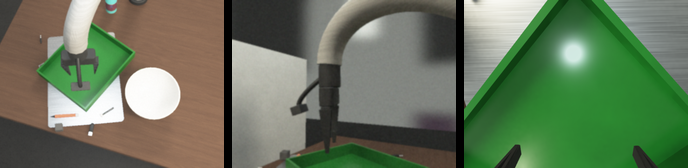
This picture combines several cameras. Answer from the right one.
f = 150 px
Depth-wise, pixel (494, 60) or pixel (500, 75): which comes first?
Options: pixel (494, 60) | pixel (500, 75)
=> pixel (500, 75)
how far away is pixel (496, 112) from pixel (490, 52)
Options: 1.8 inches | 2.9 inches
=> 2.9 inches
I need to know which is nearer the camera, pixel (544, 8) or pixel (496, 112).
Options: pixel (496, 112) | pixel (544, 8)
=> pixel (544, 8)
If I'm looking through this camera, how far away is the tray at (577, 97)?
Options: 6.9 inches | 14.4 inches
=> 6.9 inches
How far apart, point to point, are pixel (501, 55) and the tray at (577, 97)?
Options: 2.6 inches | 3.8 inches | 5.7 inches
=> 3.8 inches
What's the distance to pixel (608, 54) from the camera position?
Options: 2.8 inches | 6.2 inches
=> 6.2 inches
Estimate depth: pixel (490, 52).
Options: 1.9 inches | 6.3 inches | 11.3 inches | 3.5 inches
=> 6.3 inches
